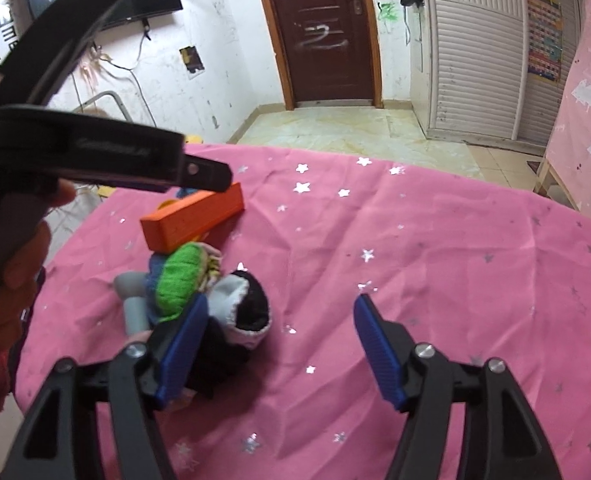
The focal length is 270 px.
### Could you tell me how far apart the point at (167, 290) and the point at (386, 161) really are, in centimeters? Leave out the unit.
21.9

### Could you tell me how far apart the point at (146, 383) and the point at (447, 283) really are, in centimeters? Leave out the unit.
16.6

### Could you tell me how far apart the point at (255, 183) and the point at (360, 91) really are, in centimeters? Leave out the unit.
231.3

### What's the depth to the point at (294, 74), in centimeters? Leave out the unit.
207.8

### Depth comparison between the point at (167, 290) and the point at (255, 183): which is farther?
point at (255, 183)

